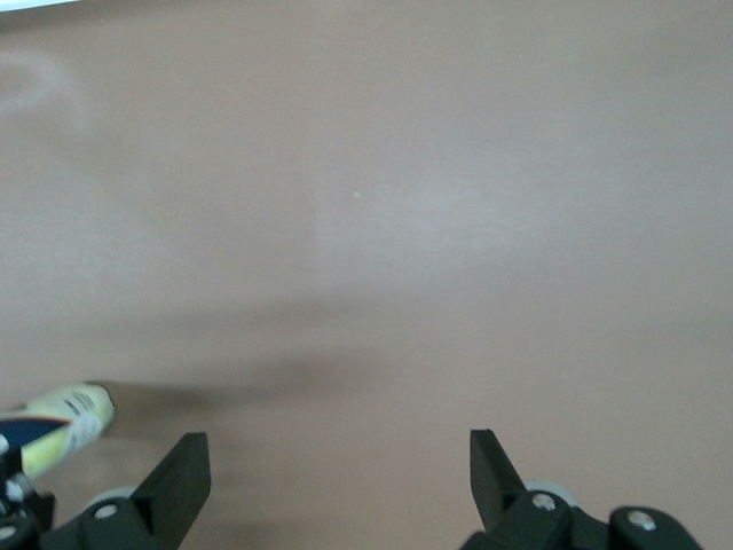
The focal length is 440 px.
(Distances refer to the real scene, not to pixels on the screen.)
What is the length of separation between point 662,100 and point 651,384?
346mm

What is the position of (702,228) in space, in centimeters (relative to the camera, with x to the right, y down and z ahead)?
(40.6, -5.9, 53.4)

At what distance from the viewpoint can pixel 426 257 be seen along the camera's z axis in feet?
1.777

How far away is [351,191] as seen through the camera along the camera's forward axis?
21.20 inches

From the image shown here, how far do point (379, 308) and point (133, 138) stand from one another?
36.7cm

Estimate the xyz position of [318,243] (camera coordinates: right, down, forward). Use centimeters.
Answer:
(-6.1, -4.1, 54.3)

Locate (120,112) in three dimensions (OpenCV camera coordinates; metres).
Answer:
(-0.304, -0.201, 0.537)

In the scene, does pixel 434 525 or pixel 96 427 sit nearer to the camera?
pixel 96 427

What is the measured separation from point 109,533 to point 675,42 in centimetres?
68.5

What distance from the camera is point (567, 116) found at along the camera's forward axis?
1.735 feet

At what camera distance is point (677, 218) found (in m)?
0.534

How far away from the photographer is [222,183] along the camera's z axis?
54.0 cm

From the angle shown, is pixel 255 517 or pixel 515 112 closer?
pixel 515 112

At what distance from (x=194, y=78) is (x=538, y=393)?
57.3 centimetres

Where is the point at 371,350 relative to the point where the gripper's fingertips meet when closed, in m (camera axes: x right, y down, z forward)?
(0.014, 0.031, 0.385)

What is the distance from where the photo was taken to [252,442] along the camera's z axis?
0.558m

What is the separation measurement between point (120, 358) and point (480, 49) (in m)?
0.582

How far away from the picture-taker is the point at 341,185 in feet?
1.766

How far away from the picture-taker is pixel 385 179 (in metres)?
0.537

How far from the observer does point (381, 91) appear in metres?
0.531

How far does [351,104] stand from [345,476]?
46.0 centimetres

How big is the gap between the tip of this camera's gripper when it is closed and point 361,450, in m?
0.425

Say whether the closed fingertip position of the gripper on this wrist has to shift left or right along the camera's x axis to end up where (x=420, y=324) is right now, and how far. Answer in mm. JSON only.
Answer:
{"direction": "right", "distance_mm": 74}

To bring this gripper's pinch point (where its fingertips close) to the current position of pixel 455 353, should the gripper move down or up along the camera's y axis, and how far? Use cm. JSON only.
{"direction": "down", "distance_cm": 3.5}
